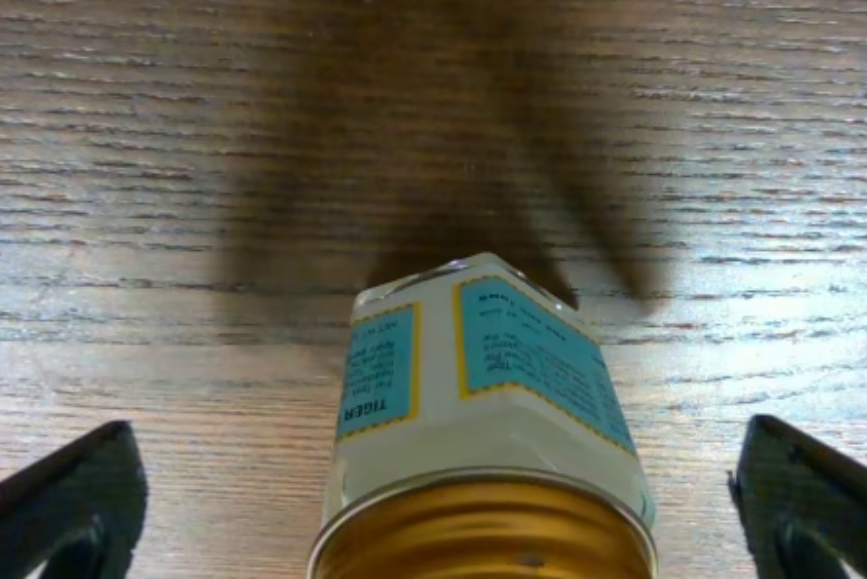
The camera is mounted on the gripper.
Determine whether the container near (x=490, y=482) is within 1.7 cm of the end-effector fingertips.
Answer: No.
